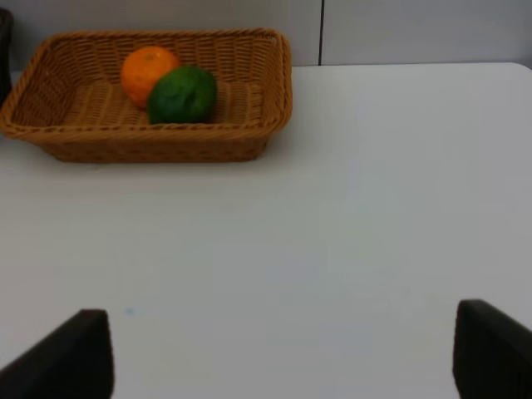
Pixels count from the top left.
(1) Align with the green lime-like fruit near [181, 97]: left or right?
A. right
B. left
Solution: B
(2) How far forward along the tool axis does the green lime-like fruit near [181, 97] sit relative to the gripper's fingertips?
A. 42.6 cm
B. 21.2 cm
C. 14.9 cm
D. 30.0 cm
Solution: A
